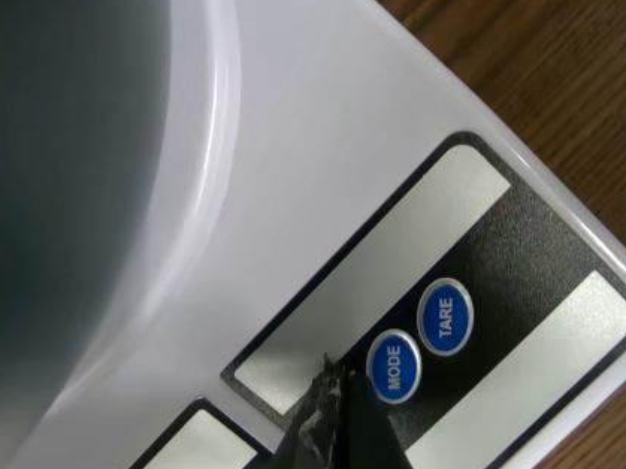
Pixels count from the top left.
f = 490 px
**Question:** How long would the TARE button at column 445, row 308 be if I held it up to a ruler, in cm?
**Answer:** Roughly 1.5 cm.

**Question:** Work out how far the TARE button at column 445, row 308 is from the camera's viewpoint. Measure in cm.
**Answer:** Looks like 9.5 cm.

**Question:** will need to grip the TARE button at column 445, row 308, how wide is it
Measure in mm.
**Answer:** Somewhere near 11 mm.

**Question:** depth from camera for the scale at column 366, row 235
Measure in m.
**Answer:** I'd say 0.093 m.

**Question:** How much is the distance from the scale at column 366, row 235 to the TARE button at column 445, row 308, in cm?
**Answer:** Around 2.1 cm.

